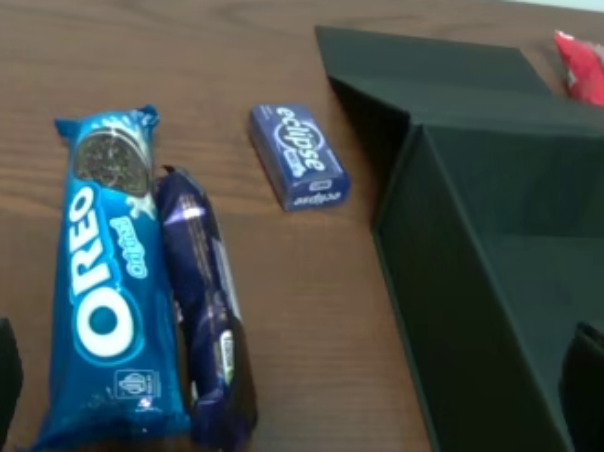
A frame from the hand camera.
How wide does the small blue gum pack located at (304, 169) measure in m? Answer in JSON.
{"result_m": 0.040}
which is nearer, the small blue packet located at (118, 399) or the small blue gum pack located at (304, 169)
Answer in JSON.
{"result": "small blue packet"}
